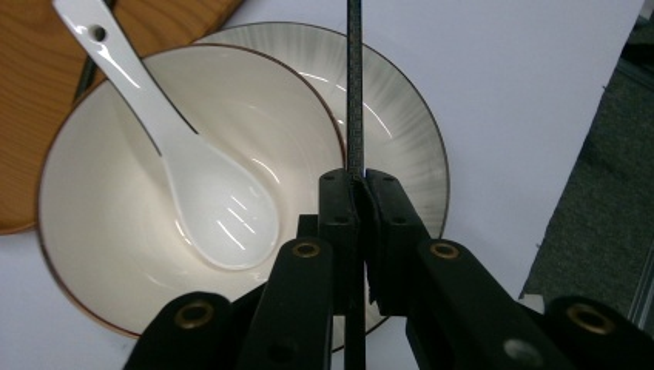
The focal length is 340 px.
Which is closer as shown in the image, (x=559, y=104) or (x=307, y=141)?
(x=307, y=141)

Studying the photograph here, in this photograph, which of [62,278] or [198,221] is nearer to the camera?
[62,278]

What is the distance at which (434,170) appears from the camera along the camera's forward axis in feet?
0.564

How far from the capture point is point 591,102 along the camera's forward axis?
21.8cm

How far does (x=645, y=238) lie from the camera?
819mm

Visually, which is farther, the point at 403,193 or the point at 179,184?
the point at 179,184

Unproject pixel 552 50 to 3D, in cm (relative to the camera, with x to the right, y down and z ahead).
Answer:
(15.5, -9.2, 22.8)

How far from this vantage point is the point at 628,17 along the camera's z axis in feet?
0.778

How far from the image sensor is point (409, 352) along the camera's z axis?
6.96 inches

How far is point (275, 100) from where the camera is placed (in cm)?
15.3

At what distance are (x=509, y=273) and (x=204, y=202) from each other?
16.8cm

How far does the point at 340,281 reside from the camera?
0.079m

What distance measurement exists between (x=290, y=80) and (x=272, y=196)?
6.2 centimetres

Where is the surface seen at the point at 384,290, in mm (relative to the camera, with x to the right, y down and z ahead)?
(14, 25, 79)

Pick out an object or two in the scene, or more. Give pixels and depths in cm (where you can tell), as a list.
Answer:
- grey-ribbed saucer (409, 125): 18.3 cm
- chopstick (352, 85)

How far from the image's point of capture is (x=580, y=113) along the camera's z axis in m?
0.216

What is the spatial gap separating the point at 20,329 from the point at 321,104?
0.652 ft

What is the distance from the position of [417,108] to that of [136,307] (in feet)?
0.525
